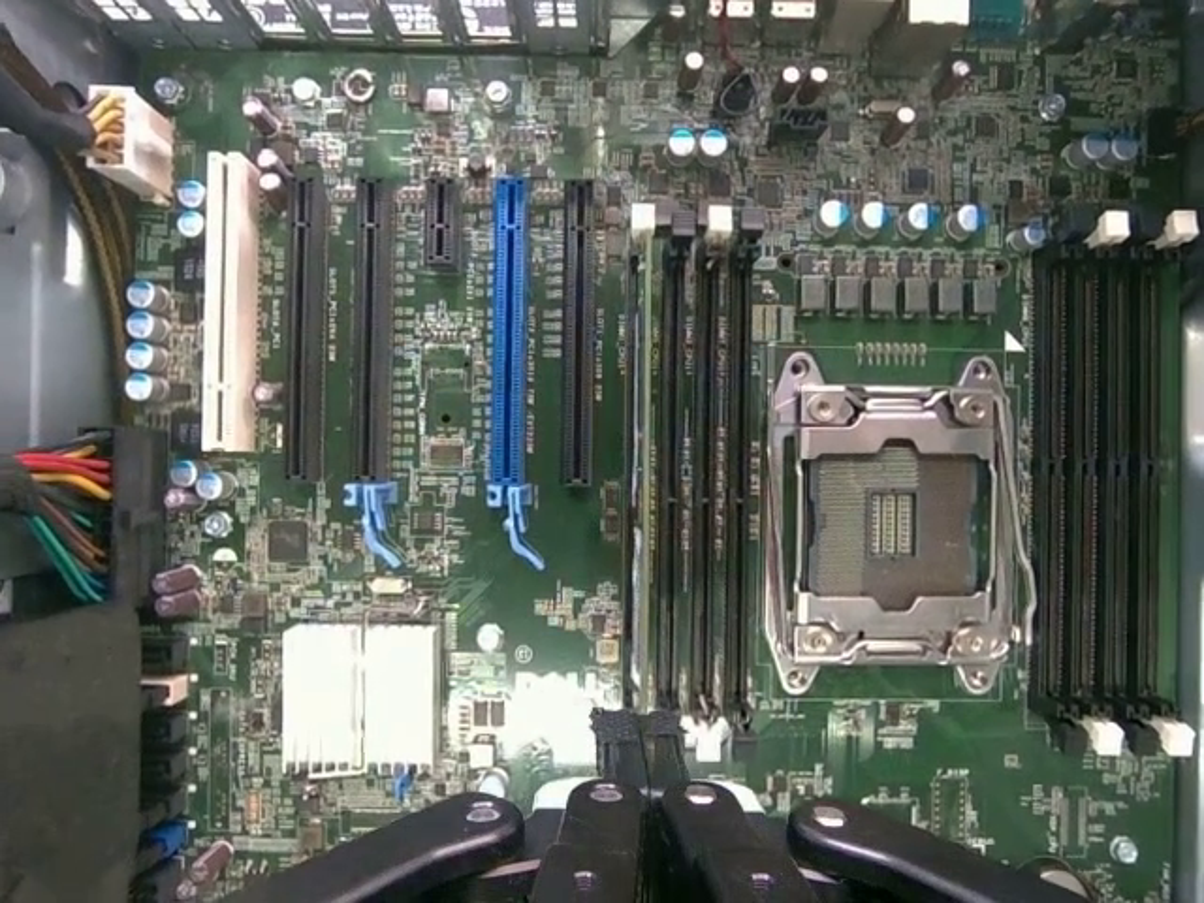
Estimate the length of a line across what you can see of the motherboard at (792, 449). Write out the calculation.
Real size ≈ 30.6 cm
Edges: (173, 446), (1176, 452)
Size in the image = √((1176 - 173)² + (452 - 446)²) = 1003 px
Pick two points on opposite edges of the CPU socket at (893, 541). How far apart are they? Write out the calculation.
Real size ≈ 8.3 cm
Edges: (893, 386), (893, 663)
Size in the image = 663 - 386 = 277 px
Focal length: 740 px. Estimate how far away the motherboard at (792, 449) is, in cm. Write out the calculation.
Depth = focal length × real size / size in the image = 740 × 30.6 / 1003 = 22.6 cm
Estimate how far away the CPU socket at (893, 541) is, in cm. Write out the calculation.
Depth = focal length × real size / size in the image = 740 × 8.3 / 277 = 22.2 cm
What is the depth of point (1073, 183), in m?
0.228
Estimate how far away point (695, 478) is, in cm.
22.3
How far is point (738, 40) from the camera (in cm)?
22.4
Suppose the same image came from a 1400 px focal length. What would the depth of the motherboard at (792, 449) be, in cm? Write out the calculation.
Depth = focal length × real size / size in the image = 1400 × 30.6 / 1003 = 42.7 cm
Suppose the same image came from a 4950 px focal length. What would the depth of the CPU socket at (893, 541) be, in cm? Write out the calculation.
Depth = focal length × real size / size in the image = 4950 × 8.3 / 277 = 148.3 cm
